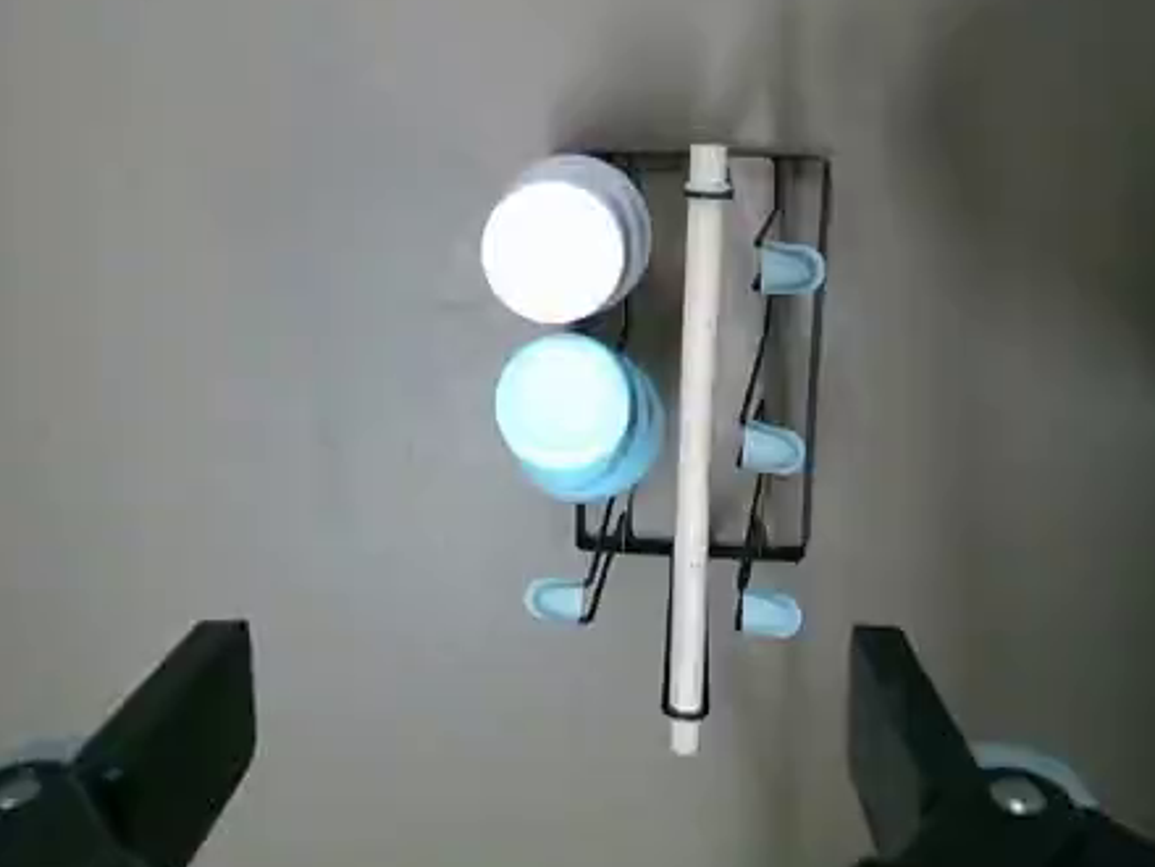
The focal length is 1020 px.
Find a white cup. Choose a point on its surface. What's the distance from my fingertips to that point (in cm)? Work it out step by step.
Where the fingertips would meet: at (557, 639), depth ≈ 15.6 cm
White cup: at (568, 235), depth ≈ 40.2 cm
Ahead = object depth − fingertip depth = 40.2 − 15.6 = 24.6 cm
Right of the fingertips ≈ -0.8 cm
Down from the fingertips ≈ -8.0 cm
Distance = √(ahead² + right² + down²) = √(24.6² + (-0.8)² + (-8.0)²) = 25.9 cm
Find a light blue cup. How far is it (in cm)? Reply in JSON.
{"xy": [581, 413], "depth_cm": 41.9}
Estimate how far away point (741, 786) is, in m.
0.620
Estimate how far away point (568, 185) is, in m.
0.398
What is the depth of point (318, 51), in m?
0.558
